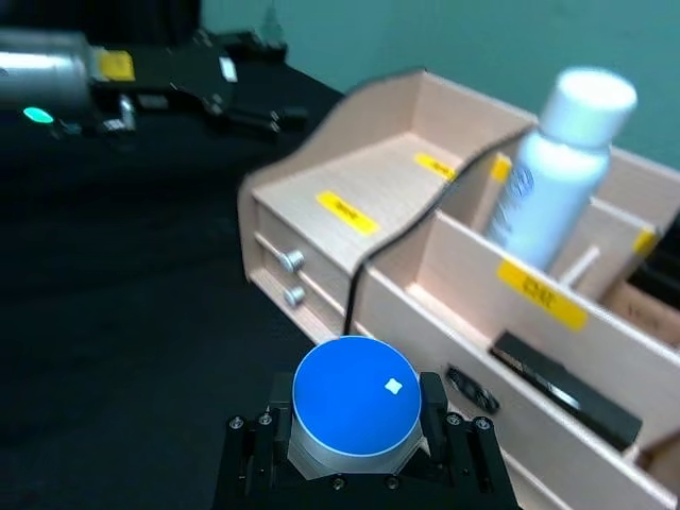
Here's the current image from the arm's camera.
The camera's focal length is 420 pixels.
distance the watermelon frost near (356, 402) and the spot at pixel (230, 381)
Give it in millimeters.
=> ~147 millimeters
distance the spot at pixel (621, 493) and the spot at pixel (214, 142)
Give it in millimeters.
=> ~490 millimeters
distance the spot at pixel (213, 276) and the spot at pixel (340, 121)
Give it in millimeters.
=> ~160 millimeters
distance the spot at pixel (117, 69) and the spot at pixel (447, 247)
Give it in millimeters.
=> ~254 millimeters
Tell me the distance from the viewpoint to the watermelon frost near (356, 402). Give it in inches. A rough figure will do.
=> Close to 6 inches.
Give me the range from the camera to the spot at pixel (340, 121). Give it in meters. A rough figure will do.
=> Approximately 0.32 meters.
